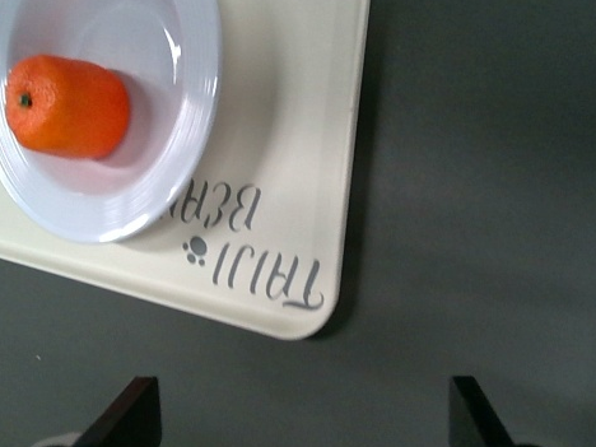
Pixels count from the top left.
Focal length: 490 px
extra depth of the spot at (198, 353) over the spot at (399, 396)	6.8 cm
camera depth of the spot at (363, 141)	27.2 cm
the spot at (194, 135) depth value	28.7 cm
est. distance the spot at (377, 21) to the spot at (198, 353)	23.9 cm
the spot at (377, 21) depth estimate	26.3 cm
depth of the spot at (345, 322)	28.5 cm
depth at the spot at (254, 9)	29.8 cm
